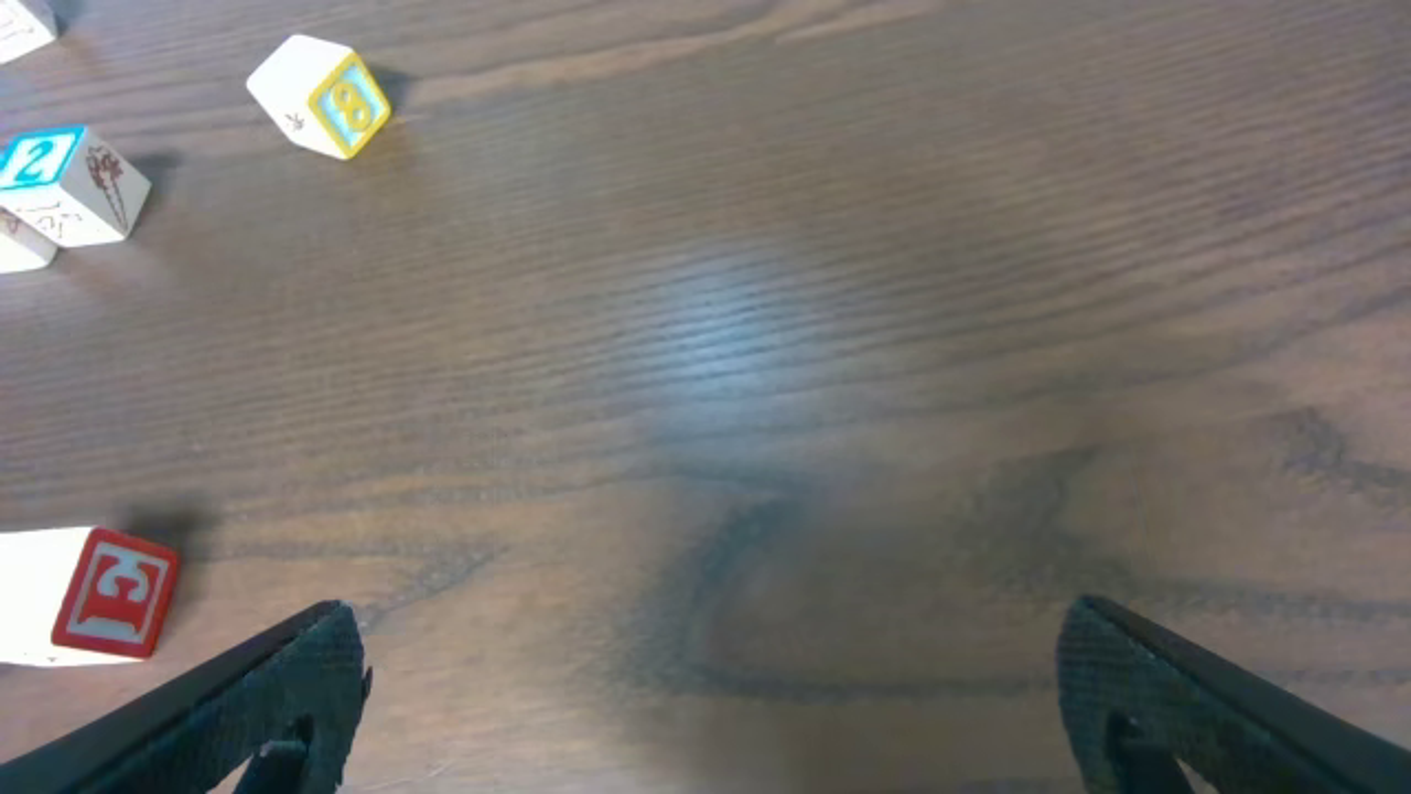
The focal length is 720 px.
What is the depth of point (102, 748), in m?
0.061
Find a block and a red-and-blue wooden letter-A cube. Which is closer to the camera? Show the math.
Block: pixel (311, 84), depth ≈ 25.1 cm
Red-and-blue wooden letter-A cube: pixel (124, 572), depth ≈ 18.8 cm
Depths: 18.8 < 25.1
Closer to the camera: red-and-blue wooden letter-A cube
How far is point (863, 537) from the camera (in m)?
0.181
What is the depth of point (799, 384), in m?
0.204
